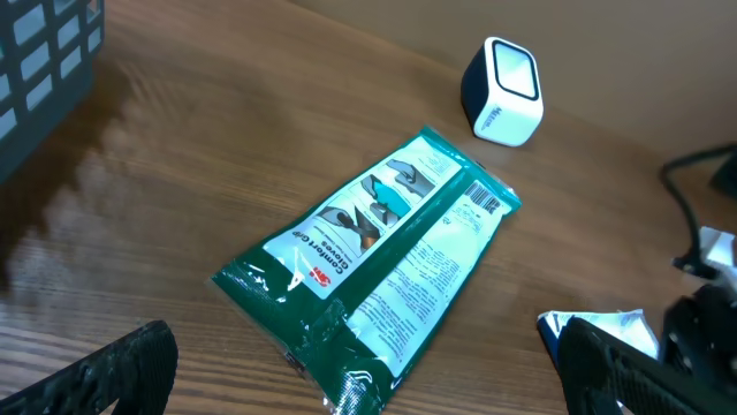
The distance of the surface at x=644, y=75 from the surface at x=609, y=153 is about 5.4 inches.
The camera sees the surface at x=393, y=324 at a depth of 10.4 inches.
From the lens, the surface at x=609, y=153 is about 25.3 inches away.
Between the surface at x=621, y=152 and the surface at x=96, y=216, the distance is 30.2 inches.
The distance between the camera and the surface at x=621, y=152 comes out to 26.1 inches.
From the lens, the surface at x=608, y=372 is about 2.9 inches away.
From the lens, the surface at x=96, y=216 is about 9.6 inches away.
